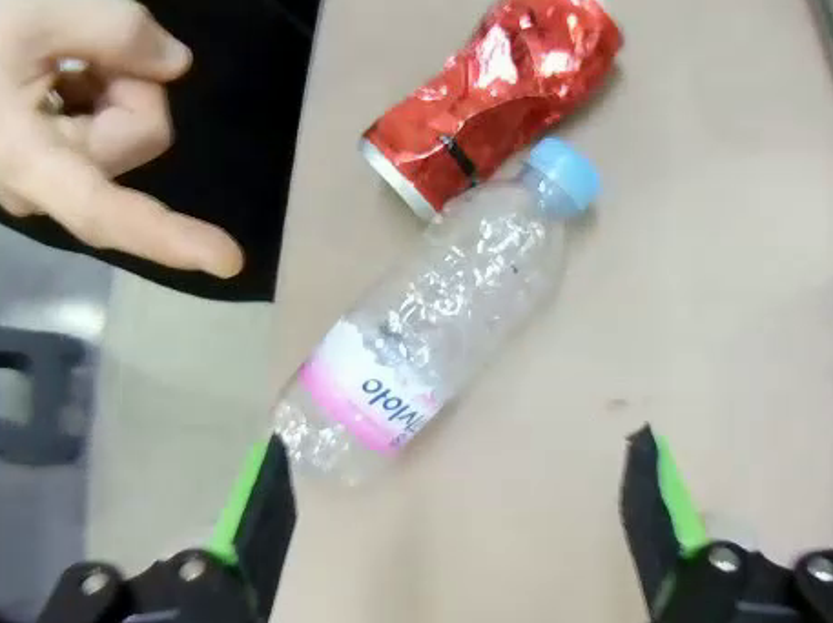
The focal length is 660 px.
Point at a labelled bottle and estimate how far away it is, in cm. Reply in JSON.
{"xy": [442, 312], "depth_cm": 25.8}
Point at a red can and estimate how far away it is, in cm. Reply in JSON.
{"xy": [496, 84], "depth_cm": 27.8}
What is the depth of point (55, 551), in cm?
147.3
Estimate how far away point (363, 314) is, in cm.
26.3
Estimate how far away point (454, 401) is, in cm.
28.4
